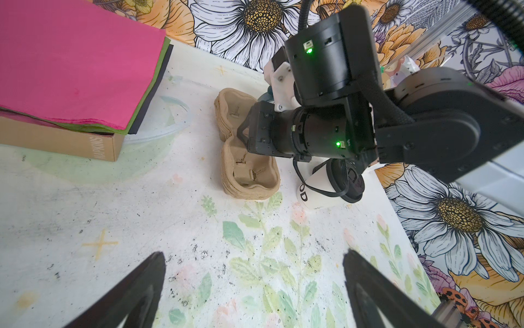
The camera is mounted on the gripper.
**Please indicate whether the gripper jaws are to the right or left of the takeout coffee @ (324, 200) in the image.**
Left

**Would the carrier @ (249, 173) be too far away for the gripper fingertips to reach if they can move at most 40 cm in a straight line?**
No

